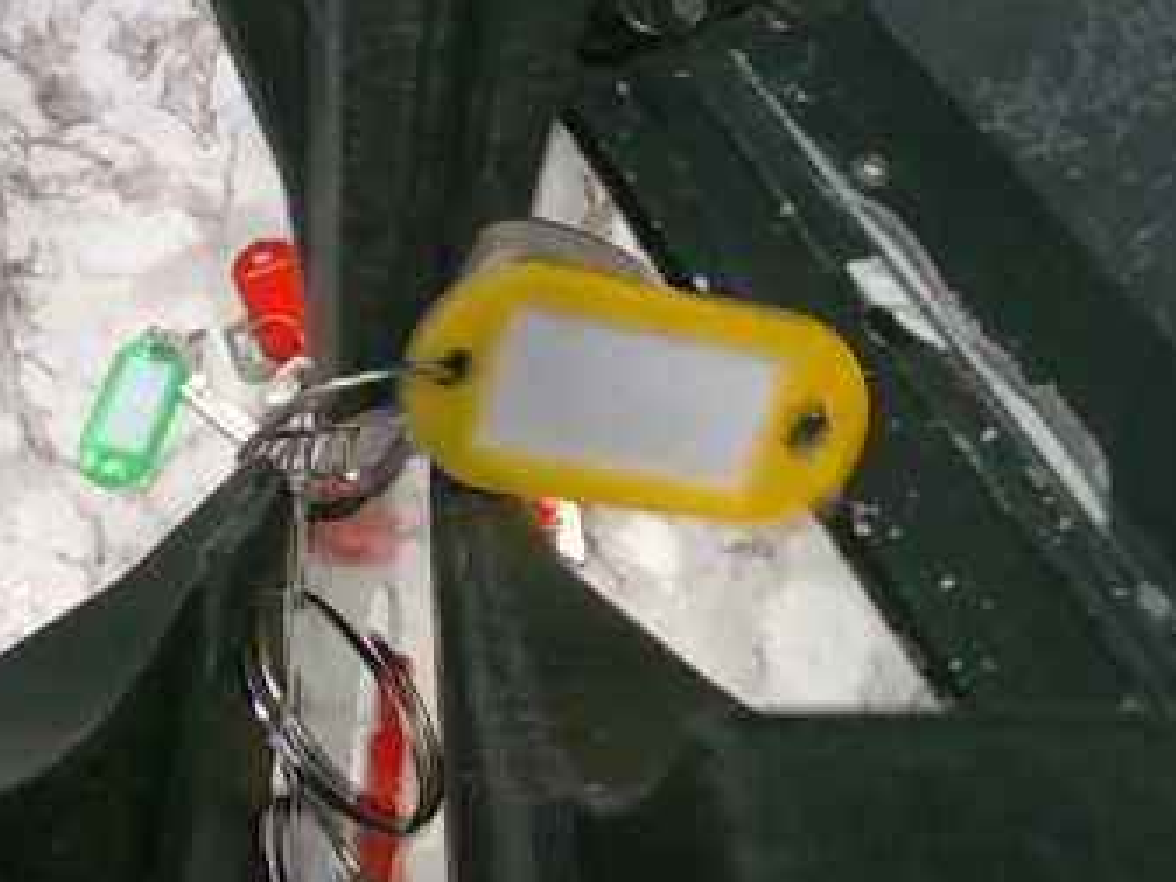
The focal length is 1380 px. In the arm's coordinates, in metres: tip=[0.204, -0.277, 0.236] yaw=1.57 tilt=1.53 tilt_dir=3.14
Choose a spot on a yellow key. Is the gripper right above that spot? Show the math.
Yellow key: pixel (582, 386)
Spot straight below the gripper: (363, 490)
Offset right in the picture ≈ 0.022 m
Offset up in the picture ≈ -0.004 m
Picture right, in the arm's axes = (cos(yaw), sin(yaw)) = (cos(1.57), sin(1.57)) = (0.001, 1.000)
Picture up, in the arm's axes = (-sin(yaw), cos(yaw)) = (-1.000, 0.001)
Move = offset right × picture right + offset up × picture up = 0.022 × (0.001, 1.000) + (-0.004) × (-1.000, 0.001) = (0.004, 0.022) m
Goal = tip + move = (0.204, -0.277) + (0.004, 0.022) = (0.208, -0.255) m
Distance to move = √(0.004² + 0.022²) = 0.022 m
Lined up (within 0.02 m)? 0.022 ≥ 0.02, so no
